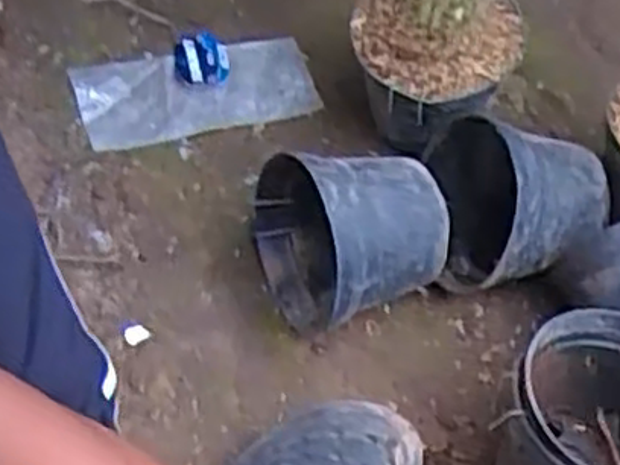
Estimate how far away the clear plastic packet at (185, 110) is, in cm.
83.2
